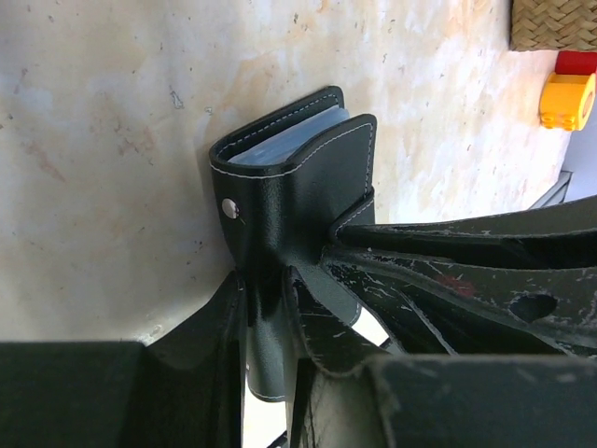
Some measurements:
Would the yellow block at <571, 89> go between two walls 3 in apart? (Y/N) Y
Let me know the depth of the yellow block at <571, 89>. 359 mm
